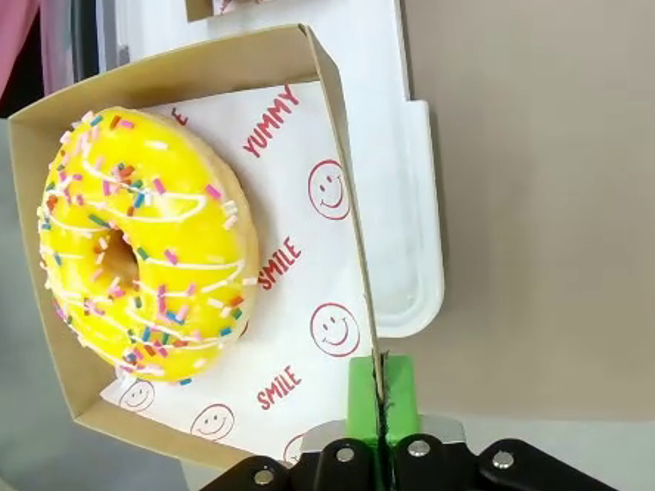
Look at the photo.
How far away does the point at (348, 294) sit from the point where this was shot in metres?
About 0.174 meters from the camera.
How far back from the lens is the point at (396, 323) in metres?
It's 0.417 meters away.
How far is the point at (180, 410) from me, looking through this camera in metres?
Its depth is about 0.223 meters.
